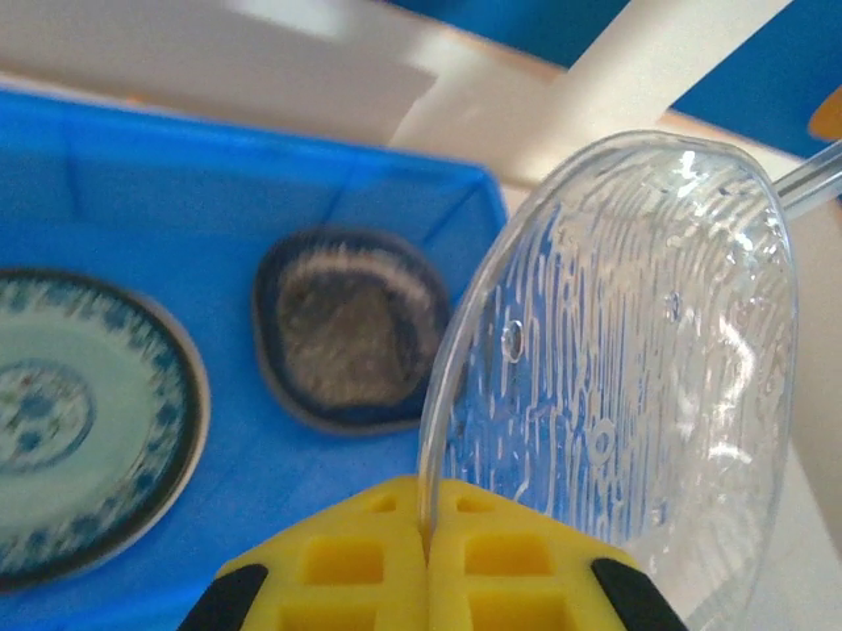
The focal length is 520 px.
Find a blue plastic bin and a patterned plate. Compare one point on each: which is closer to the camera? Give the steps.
Blue plastic bin: at (162, 207), depth ~ 30.6 cm
Patterned plate: at (107, 404), depth ~ 26.2 cm
Compare the depths: 26.2 < 30.6
Closer to the camera: patterned plate
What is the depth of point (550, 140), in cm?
49.8
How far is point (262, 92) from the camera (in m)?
0.392
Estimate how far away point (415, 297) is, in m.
0.375
